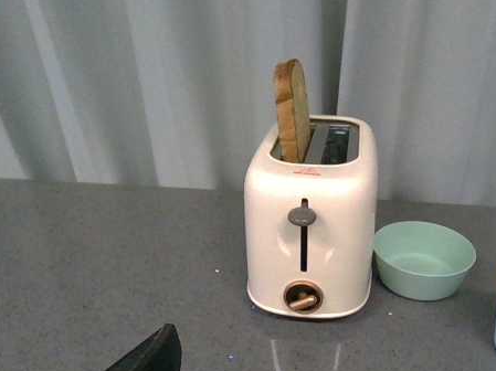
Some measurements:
how far is the cream toaster in front of gripper along the direction its pointing
(A) 26.1 cm
(B) 65.0 cm
(C) 41.2 cm
(D) 16.5 cm
(A)
Tell me whether the cream toaster is left or right of the end effector.
(A) right
(B) left
(B)
